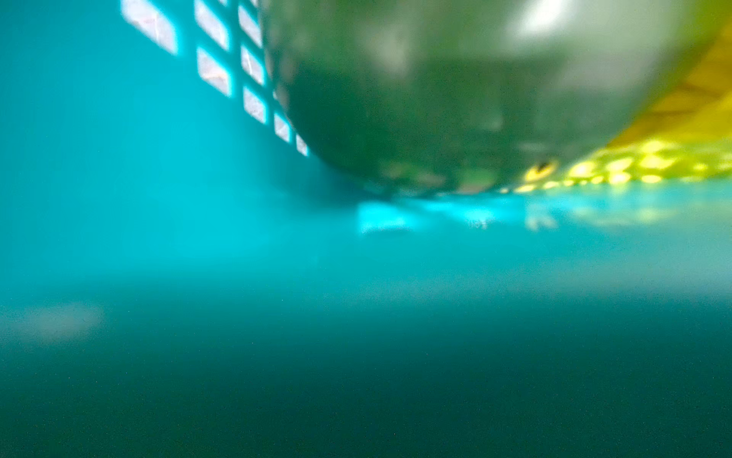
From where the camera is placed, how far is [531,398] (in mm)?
39

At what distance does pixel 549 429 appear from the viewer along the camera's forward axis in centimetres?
3.7

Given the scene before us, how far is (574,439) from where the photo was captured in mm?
36

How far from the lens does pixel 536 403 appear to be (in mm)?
39

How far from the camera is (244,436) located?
3.6cm

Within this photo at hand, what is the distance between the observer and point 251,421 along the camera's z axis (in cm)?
3.7

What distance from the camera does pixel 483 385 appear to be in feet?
0.13

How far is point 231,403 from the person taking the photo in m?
0.04

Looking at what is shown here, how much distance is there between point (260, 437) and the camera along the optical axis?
36 millimetres
